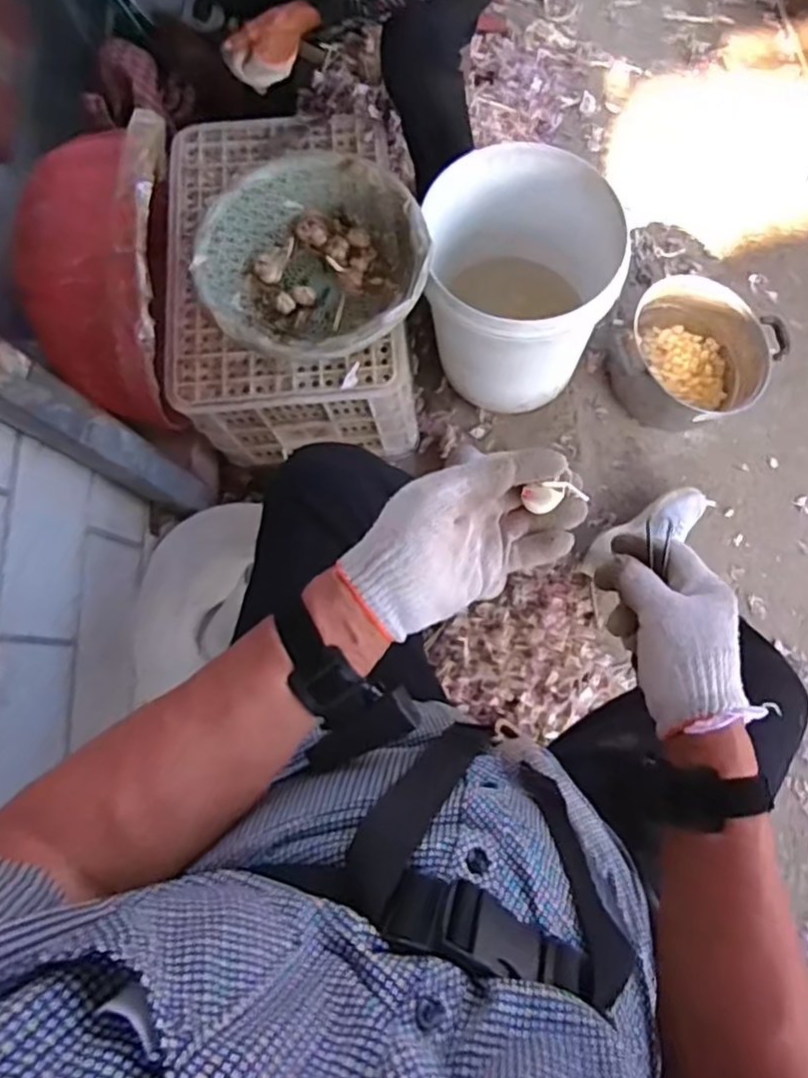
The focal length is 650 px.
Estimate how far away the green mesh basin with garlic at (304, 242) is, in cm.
102.3
